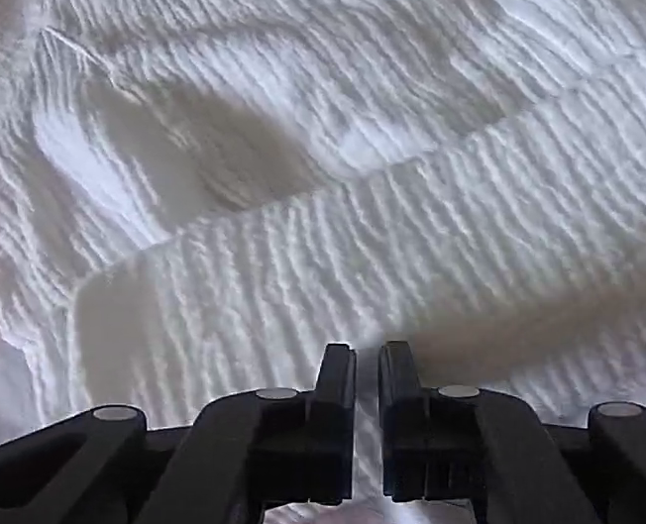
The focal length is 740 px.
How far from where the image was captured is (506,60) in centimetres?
24.3

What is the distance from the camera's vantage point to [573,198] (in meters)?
0.159

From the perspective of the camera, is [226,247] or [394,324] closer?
[394,324]

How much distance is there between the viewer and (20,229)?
28.7cm

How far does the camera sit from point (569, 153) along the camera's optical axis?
163 mm

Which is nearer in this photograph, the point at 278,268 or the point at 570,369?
the point at 570,369

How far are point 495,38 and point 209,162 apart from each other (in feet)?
0.367

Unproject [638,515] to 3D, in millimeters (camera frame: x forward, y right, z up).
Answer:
(78, 36, -31)

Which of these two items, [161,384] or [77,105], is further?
[77,105]

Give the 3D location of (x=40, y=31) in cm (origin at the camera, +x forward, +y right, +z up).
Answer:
(34.7, -14.7, 11.5)

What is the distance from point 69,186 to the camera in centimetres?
28.6

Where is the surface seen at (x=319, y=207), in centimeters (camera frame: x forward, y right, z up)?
(18.5, -0.1, 1.4)

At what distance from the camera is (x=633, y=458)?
83 mm

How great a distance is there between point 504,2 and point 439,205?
124 mm

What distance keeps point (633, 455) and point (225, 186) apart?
192mm

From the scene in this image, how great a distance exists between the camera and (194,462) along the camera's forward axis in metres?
0.089

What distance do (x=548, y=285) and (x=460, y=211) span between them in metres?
0.028

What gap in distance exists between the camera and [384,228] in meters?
0.175

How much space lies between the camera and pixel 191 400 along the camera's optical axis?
0.583 ft

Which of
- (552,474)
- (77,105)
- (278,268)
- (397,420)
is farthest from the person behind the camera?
(77,105)

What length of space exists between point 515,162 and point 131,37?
217mm

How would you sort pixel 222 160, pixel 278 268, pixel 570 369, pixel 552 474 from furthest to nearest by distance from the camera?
pixel 222 160, pixel 278 268, pixel 570 369, pixel 552 474

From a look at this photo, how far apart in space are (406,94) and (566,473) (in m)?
0.186
